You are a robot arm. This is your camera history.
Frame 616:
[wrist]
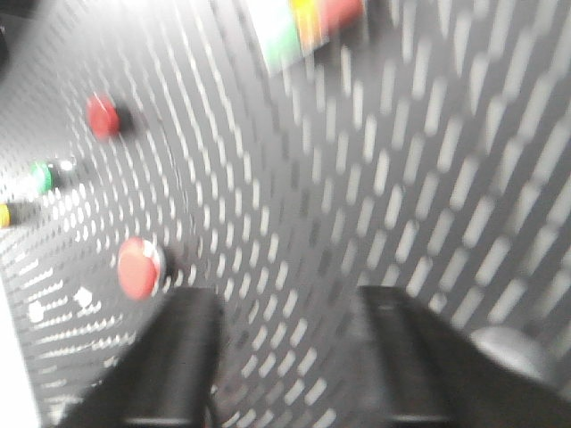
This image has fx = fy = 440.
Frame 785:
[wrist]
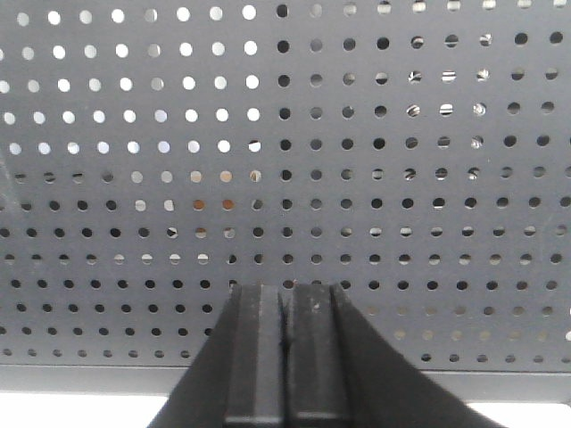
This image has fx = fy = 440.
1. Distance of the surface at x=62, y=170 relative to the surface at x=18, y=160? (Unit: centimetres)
Around 2.2 cm.
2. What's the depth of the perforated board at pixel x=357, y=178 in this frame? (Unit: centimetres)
Around 21.8 cm.
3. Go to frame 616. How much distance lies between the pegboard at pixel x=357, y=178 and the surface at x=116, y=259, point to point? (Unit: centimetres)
Around 22.7 cm.
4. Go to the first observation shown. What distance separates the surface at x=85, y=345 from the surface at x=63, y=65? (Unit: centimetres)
Around 24.8 cm.
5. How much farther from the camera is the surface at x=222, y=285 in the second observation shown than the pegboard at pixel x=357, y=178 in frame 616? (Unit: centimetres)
4.0 cm.
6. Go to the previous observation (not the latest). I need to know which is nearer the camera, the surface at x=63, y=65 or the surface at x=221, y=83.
The surface at x=221, y=83.
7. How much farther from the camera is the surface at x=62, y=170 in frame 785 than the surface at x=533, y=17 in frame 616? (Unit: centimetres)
7.6 cm.
